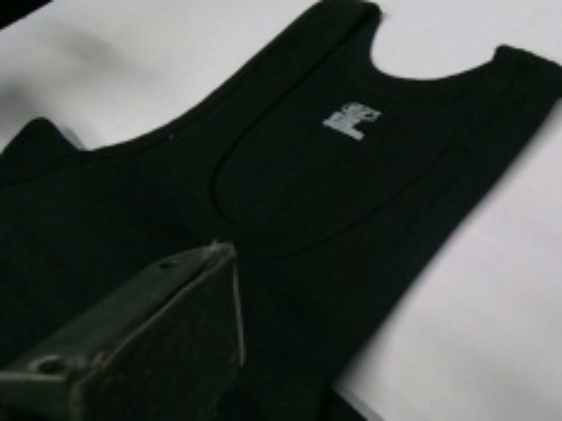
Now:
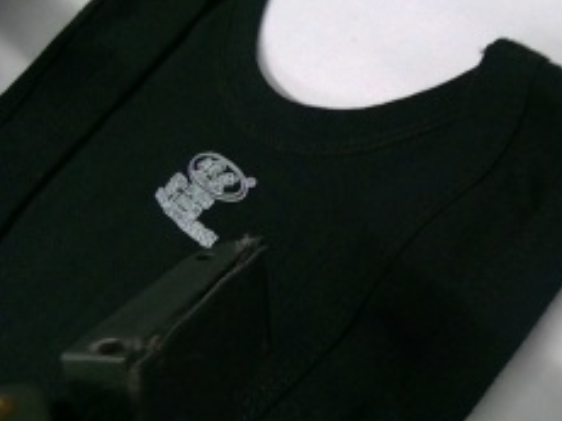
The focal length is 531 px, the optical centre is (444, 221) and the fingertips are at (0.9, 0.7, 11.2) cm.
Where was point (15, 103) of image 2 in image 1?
[229, 91]
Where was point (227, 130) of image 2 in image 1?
[361, 92]
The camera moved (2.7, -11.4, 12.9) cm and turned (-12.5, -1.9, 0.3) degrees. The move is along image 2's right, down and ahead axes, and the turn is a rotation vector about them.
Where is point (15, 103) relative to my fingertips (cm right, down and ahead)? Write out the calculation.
Match in image 1: (229, 91)
Lens distortion: small
Corrected for the turn = (229, 91) rotated by (12.5, 1.9, -0.3) degrees = (232, -37)
Shift in x = 232 - 15 = 217 px
Pixels from centre = 232 - 444 = -212 px
Depth = (focal length * move right - pixels from centre * move ahead) / shift = (531 * 2.7 - (-212) * 12.9) / 217 = (1433.7 - (-2734.8)) / 217 = 4168.5 / 217 = 19.2 cm
Right of the camera: about -15.7 cm
Down from the camera: about -4.3 cm
From the fingertips = (right, down, depth) - fingertips = (-15.7, -4.3, 19.2) - (0.9, 0.7, 11.2) = (-16.6, -5.0, 8.0) cm
Between the fingers? no
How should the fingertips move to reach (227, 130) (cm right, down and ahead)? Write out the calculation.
Match in image 1: (361, 92)
Lens distortion: small
Corrected for the turn = (361, 92) rotated by (12.5, 1.9, -0.3) degrees = (372, -38)
Shift in y = -38 - 130 = -168 px
Pixels from centre = -38 - 221 = -259 px
Depth = (focal length * move down - pixels from centre * move ahead) / shift = (531 * (-11.4) - (-259) * 12.9) / (-168) = (-6053.4 - (-3341.1)) / (-168) = -2712.3 / (-168) = 16.1 cm
Right of the camera = (x - centre x) * depth / focal length = (227 - 444) * 16.1 / 531 = -6.6 cm
Down from the camera = (y - centre y) * depth / focal length = (130 - 221) * 16.1 / 531 = -2.8 cm
From the fingertips = (right, down, depth) - fingertips = (-6.6, -2.8, 16.1) - (0.9, 0.7, 11.2) = (-7.5, -3.5, 4.9) cm
Between the fingers? no
